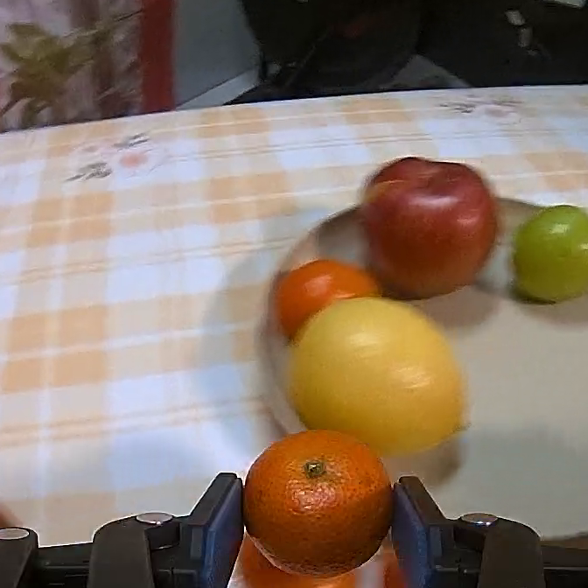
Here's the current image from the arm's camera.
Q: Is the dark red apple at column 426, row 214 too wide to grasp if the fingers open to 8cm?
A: no
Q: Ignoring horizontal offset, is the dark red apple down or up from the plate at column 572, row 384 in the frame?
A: up
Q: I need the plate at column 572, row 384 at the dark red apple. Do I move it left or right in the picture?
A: left
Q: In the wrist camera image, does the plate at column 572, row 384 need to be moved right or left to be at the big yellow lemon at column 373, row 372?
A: left
